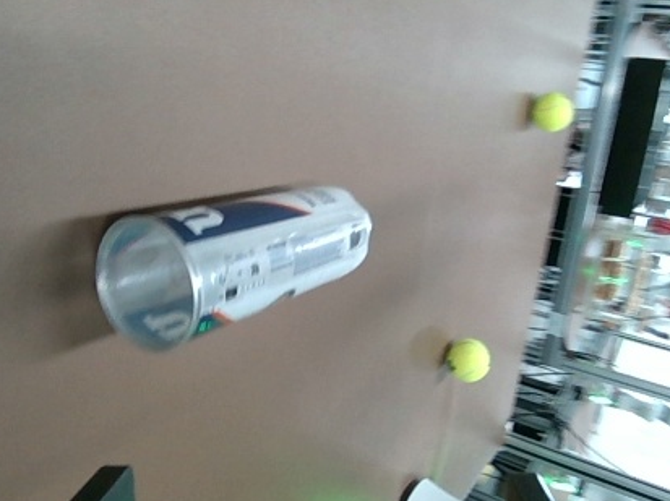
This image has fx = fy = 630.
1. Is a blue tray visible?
Nope
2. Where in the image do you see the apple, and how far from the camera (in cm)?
The camera can't see the apple from here.
